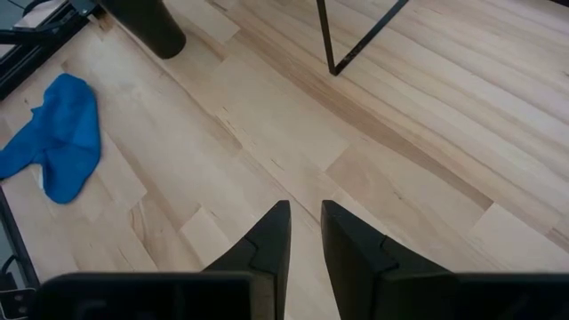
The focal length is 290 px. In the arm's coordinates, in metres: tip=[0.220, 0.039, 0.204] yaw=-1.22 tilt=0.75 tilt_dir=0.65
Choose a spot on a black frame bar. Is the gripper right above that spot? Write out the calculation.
Black frame bar: pixel (334, 68)
Where the gripper would land: (349, 248)
Offset right in the image ≈ -0.003 m
Offset up in the image ≈ 0.237 m
Image right, in the arm's axes = (cos(yaw), sin(yaw)) = (cos(-1.22), sin(-1.22)) = (0.344, -0.939)
Image up, in the arm's axes = (-sin(yaw), cos(yaw)) = (0.939, 0.344)
Move = offset right × image right + offset up × image up = -0.003 × (0.344, -0.939) + 0.237 × (0.939, 0.344) = (0.222, 0.084) m
New position = tip + move = (0.220, 0.039) + (0.222, 0.084) = (0.442, 0.123) m
Length of the move = √(0.222² + 0.084²) = 0.237 m
Lined up (within 0.02 m)? 0.237 ≥ 0.02, so no
